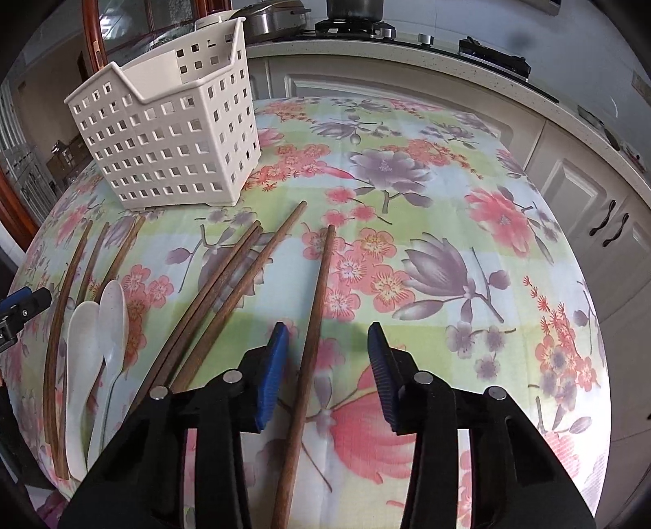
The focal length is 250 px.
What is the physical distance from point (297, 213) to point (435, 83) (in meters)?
0.494

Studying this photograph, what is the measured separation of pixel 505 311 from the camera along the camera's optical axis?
0.136m

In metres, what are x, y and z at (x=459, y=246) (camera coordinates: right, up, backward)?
(0.097, 0.017, -0.167)

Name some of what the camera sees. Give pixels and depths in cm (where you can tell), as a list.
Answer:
- basket (171,138): 13.4 cm
- single chopstick (313,337): 13.0 cm
- spoons (97,325)

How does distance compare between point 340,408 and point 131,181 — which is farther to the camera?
point 131,181

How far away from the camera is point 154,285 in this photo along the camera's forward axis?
153mm

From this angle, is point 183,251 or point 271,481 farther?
point 183,251

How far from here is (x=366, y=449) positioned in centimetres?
9.8

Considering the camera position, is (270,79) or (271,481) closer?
(271,481)

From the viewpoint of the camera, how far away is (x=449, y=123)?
1.000 ft

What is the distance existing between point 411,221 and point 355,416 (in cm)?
13.9

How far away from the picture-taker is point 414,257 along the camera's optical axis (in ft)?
0.531

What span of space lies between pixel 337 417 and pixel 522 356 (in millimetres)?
121

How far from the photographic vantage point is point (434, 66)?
0.352 meters

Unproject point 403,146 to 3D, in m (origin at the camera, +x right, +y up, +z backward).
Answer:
(0.086, 0.137, -0.249)

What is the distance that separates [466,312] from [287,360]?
0.360ft

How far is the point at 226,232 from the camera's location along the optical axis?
178 mm

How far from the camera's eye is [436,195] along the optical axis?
19.9cm
